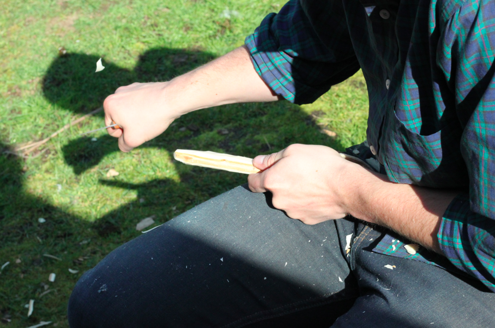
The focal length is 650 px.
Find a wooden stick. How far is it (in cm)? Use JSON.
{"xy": [231, 161], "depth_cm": 88.6}
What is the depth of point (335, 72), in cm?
92.7
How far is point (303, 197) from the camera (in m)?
0.817
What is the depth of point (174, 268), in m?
0.835
